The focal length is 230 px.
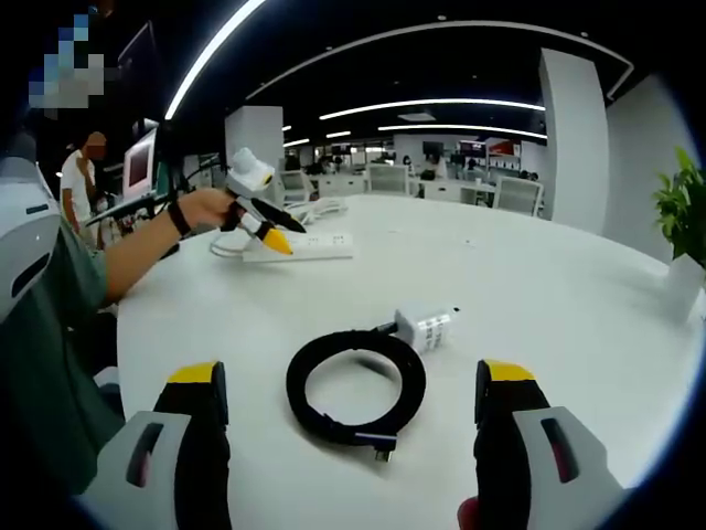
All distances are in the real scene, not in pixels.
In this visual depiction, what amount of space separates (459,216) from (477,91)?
4432 millimetres

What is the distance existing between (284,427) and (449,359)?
15.0 centimetres

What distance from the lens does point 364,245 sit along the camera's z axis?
1.535 feet

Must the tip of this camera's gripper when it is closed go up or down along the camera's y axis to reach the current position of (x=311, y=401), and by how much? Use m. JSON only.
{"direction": "down", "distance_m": 0.049}

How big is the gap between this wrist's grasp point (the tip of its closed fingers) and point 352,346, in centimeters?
5.7

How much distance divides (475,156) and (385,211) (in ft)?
15.630

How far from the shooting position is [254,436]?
0.121 m

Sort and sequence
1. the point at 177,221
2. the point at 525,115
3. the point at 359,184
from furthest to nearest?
the point at 525,115
the point at 359,184
the point at 177,221

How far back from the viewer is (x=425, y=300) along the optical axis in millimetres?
277

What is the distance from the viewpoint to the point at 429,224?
2.000 feet

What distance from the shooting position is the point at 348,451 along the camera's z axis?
116 mm

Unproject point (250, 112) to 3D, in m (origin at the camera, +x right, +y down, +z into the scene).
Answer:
(-2.017, -3.045, 3.594)

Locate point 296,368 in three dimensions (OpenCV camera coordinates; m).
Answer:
(-0.041, 0.076, 0.157)

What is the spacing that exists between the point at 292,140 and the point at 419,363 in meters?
6.205

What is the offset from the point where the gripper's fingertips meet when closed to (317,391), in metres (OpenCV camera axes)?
(-0.039, 0.044, 0.036)

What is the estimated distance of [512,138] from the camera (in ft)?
12.473

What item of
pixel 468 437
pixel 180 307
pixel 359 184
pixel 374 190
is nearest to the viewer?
pixel 468 437

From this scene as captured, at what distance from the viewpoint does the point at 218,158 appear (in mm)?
4368

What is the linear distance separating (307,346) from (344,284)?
0.158 metres

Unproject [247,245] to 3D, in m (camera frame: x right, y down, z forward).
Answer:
(-0.201, -0.037, 0.417)

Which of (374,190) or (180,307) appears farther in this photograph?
(374,190)

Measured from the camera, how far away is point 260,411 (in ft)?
0.468

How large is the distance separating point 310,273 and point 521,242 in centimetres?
50.7

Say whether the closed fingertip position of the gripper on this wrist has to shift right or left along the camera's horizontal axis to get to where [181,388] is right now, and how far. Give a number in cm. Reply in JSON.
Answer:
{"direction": "left", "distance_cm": 8.1}

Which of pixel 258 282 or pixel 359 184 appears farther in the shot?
pixel 359 184

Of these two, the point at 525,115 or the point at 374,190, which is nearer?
the point at 374,190

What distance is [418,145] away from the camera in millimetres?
4791
